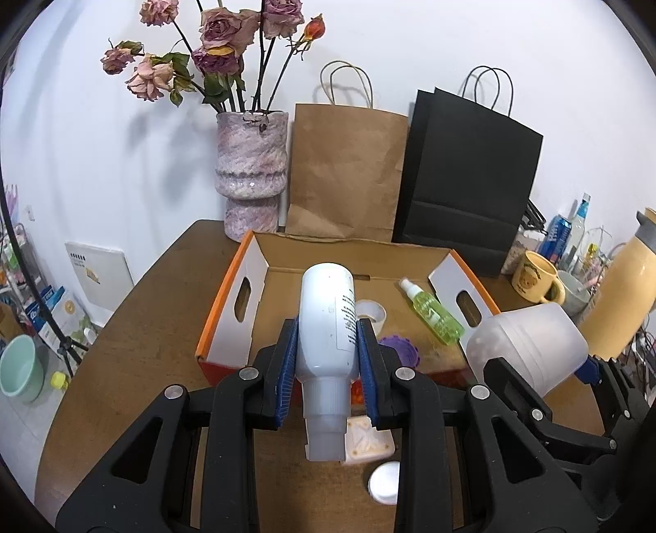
range to the spot at [235, 354]: 9 inches
deeper object, the spot at [499, 188] vs the spot at [148, 335]: the spot at [499, 188]
estimated depth of the spot at [189, 96]: 15 inches
the spot at [352, 87] depth estimate: 15 inches
